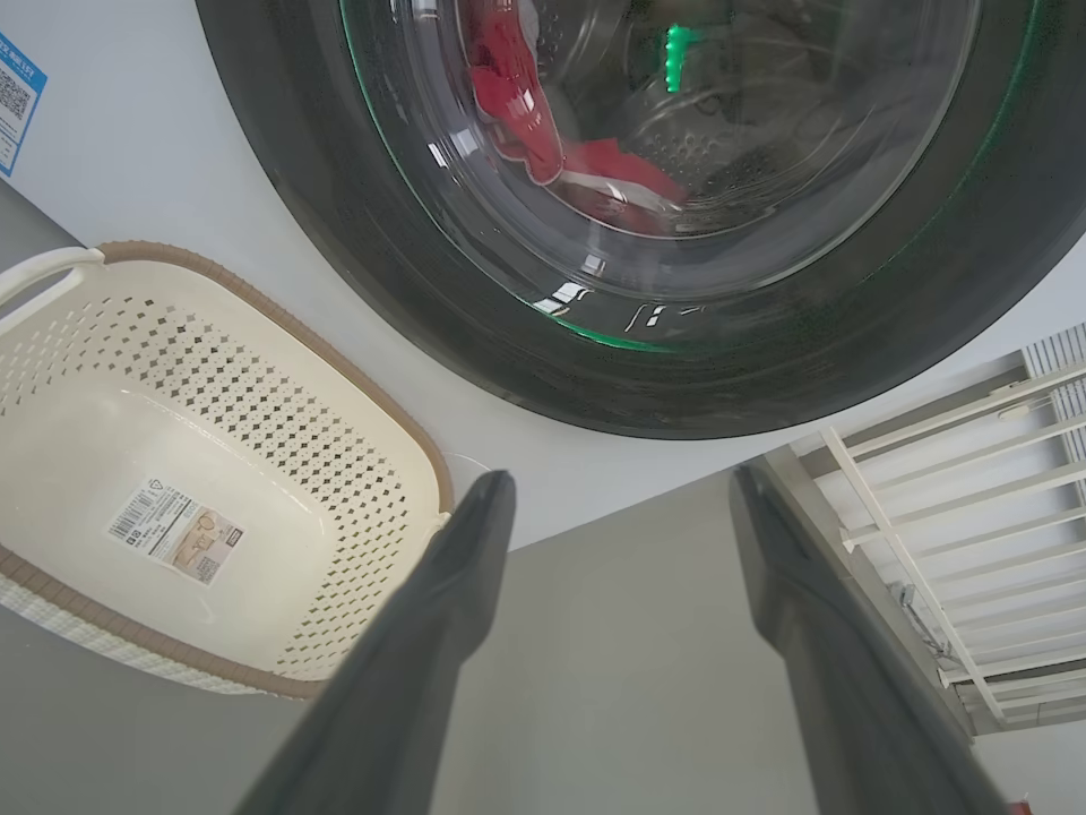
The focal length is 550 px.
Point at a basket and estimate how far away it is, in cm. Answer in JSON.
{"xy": [171, 482], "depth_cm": 42.5}
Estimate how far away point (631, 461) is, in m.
0.503
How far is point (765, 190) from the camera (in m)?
0.398
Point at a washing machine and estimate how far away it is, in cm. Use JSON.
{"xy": [669, 230], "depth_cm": 43.2}
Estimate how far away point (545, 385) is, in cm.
39.6
